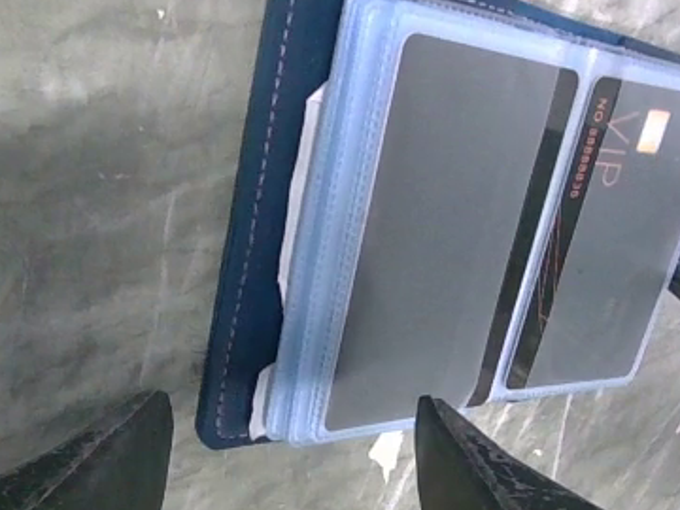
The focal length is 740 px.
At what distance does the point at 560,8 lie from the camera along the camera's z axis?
18.2 centimetres

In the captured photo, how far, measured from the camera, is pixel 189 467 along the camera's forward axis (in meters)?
0.160

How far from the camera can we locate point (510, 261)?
18.3cm

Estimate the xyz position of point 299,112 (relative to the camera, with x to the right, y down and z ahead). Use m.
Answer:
(-0.008, -0.027, 0.144)

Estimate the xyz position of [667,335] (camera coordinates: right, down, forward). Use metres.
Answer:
(0.122, 0.030, 0.276)

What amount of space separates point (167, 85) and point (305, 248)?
0.042 metres

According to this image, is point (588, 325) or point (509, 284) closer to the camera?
point (509, 284)

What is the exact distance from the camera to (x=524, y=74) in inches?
6.46

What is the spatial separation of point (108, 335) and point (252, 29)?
62mm

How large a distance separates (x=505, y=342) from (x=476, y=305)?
19 millimetres

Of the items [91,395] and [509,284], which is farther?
[509,284]

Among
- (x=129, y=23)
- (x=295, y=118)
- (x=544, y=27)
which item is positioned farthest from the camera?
(x=544, y=27)

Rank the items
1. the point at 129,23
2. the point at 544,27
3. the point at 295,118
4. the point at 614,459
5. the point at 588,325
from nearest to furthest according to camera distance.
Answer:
the point at 129,23, the point at 295,118, the point at 544,27, the point at 588,325, the point at 614,459

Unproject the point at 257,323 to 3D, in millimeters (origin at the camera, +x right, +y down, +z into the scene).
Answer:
(-17, 14, 154)

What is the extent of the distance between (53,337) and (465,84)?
0.094 metres

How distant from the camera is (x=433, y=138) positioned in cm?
15.5

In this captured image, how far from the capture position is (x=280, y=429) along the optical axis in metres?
0.160

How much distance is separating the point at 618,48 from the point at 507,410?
0.356 ft

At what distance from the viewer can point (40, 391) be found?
0.437ft

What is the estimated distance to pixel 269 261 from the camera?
151 mm

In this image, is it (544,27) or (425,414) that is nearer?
(425,414)

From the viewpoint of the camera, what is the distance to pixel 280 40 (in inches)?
5.39

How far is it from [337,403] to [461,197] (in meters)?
0.053
